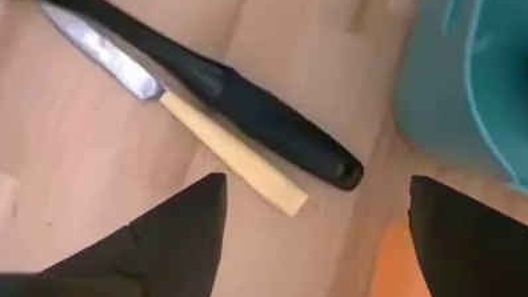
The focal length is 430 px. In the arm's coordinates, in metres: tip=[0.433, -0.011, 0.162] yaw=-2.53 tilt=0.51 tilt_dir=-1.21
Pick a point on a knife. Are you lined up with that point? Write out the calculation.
Knife: pixel (95, 41)
Spot straight below the gripper: (264, 184)
Error right in the image ≈ -0.107 m
Error up in the image ≈ 0.089 m
Image right, in the arm's axes = (cos(yaw), sin(yaw)) = (cos(-2.53), sin(-2.53)) = (-0.819, -0.574)
Image up, in the arm's axes = (-sin(yaw), cos(yaw)) = (0.574, -0.819)
Move = error right · image right + error up · image up = -0.107 · (-0.819, -0.574) + 0.089 · (0.574, -0.819) = (0.139, -0.011) m
New position = tip + move = (0.433, -0.011) + (0.139, -0.011) = (0.572, -0.022) m
Distance to move = √(0.139² + (-0.011)²) = 0.139 m
Lined up (within 0.02 m)? 0.139 ≥ 0.02, so no
